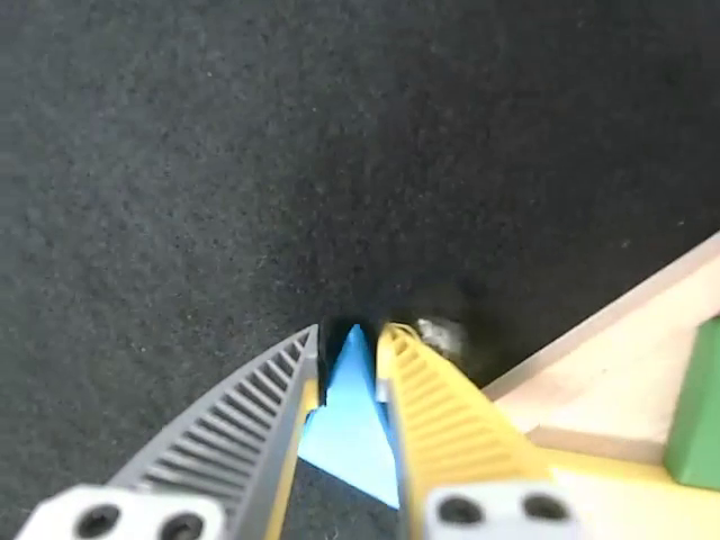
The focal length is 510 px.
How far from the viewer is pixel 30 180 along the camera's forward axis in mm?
117

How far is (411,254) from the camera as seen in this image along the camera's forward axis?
0.346 ft

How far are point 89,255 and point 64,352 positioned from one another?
0.088 ft

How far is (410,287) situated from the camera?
0.11 meters

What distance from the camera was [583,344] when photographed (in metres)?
0.10

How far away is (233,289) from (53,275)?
45 millimetres

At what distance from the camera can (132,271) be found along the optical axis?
0.386 ft

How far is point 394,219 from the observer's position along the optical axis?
10.4 centimetres

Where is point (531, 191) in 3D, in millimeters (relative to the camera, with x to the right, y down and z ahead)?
(35, -14, 99)

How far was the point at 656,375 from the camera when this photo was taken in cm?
10.4

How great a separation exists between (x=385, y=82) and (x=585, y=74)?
0.119ft

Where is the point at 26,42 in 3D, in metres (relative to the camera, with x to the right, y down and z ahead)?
(-0.069, -0.047, 0.109)

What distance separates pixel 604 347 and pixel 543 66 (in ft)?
0.18

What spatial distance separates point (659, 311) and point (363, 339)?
0.191 feet

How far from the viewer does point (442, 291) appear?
10.6 cm

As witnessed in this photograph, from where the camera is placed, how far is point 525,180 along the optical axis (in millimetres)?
98

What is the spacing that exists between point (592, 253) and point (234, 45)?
81 mm

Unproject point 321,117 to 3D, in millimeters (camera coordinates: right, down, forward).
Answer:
(-5, -29, 102)
